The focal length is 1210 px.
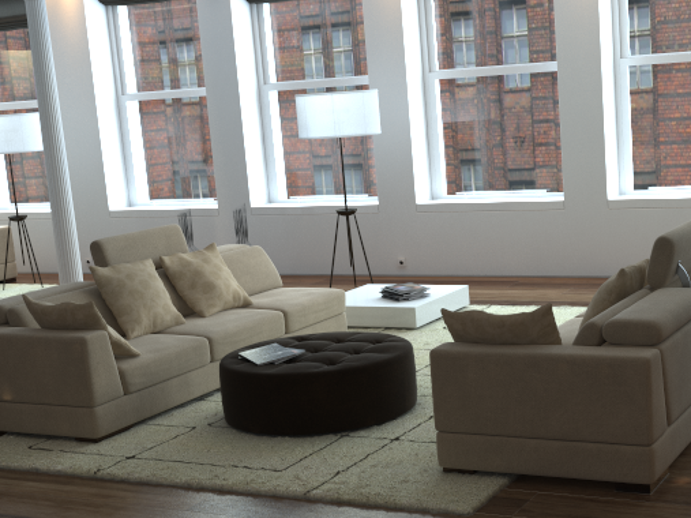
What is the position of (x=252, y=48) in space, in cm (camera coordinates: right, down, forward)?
(-89, -206, 1210)

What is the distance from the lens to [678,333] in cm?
517

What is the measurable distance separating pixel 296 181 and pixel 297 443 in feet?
20.8

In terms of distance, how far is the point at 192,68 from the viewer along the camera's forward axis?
12598mm

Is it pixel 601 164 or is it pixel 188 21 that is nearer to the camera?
pixel 601 164

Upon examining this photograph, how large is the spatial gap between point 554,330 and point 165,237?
350 cm

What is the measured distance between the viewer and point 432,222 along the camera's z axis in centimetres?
1105

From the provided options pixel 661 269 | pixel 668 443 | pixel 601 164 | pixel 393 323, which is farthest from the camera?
pixel 601 164

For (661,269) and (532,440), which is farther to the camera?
(661,269)

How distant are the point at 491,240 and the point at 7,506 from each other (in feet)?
19.9

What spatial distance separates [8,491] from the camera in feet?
18.9

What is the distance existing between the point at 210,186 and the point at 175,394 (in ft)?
19.7

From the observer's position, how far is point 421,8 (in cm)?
1114

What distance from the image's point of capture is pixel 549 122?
10.7m

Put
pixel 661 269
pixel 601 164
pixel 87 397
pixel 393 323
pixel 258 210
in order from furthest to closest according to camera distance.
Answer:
1. pixel 258 210
2. pixel 601 164
3. pixel 393 323
4. pixel 87 397
5. pixel 661 269

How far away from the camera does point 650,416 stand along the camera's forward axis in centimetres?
480

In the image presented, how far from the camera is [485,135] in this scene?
11.0m

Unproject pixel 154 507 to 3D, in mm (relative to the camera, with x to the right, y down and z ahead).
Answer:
(-826, 1084, 5320)

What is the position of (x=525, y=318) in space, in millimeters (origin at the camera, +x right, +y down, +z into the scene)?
(769, 253, 5124)

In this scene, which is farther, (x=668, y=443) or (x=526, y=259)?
(x=526, y=259)

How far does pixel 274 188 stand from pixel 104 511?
7.18 metres

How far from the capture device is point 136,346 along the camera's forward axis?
6.94 meters

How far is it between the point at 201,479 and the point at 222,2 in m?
7.15
